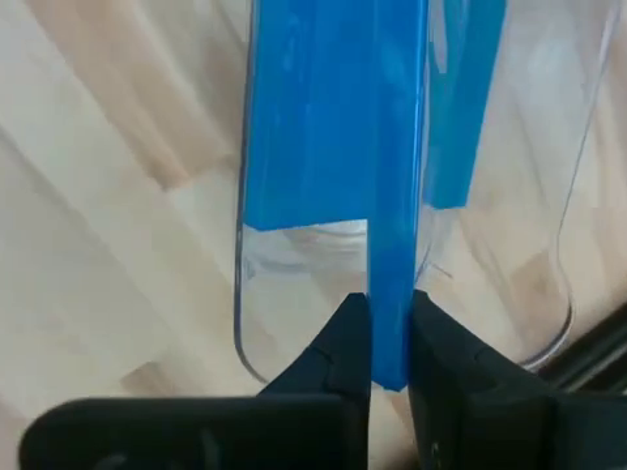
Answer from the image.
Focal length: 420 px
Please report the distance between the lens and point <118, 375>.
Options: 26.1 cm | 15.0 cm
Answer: 26.1 cm
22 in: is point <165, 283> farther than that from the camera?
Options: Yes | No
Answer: No
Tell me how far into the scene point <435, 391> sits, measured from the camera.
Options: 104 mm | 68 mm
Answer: 68 mm
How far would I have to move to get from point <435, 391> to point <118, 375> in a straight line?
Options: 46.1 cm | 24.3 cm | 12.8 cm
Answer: 24.3 cm
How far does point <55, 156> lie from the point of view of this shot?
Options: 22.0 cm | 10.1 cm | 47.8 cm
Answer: 22.0 cm
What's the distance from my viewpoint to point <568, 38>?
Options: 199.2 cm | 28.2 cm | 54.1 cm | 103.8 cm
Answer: 28.2 cm
